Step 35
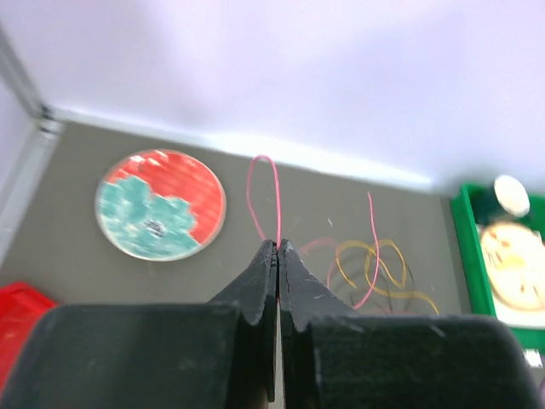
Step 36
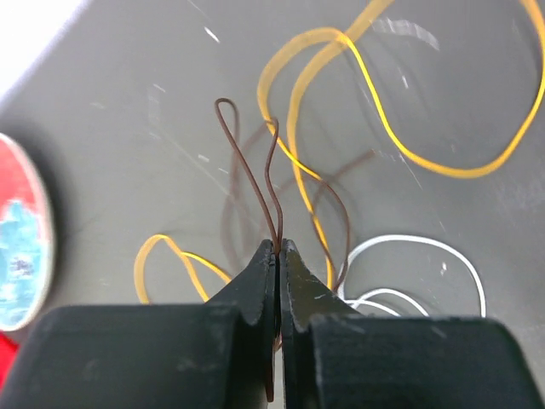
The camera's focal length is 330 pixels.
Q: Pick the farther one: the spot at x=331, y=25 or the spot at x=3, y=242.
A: the spot at x=3, y=242
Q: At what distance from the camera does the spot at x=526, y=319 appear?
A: 6.6 inches
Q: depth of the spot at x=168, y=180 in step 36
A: 10.7 inches
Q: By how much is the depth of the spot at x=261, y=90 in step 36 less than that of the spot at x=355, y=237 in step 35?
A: 18.6 inches
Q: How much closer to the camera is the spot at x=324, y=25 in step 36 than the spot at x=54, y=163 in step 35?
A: 16.3 inches
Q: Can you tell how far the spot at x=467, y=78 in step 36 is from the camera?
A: 6.7 inches
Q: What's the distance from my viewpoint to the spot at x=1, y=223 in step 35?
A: 21.9 inches
